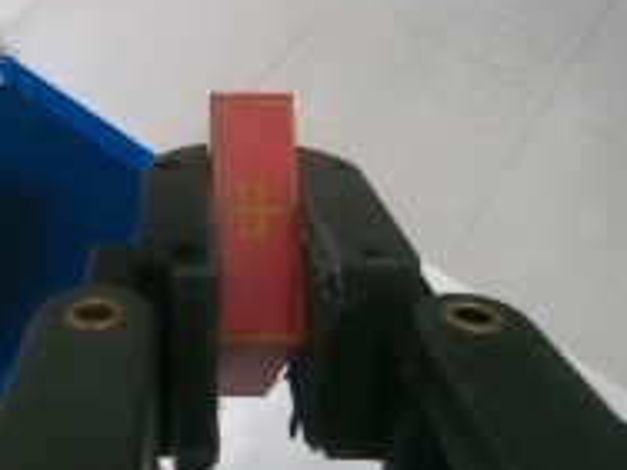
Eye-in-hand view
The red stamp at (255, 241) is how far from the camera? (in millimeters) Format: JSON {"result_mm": 102}
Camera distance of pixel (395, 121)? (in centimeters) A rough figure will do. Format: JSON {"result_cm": 28}
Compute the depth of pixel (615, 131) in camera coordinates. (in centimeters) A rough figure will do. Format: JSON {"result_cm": 31}
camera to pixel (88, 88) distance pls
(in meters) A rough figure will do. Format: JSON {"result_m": 0.25}
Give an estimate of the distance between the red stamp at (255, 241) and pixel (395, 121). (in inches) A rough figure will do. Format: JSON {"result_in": 7}
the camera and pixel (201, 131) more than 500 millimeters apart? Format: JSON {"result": false}
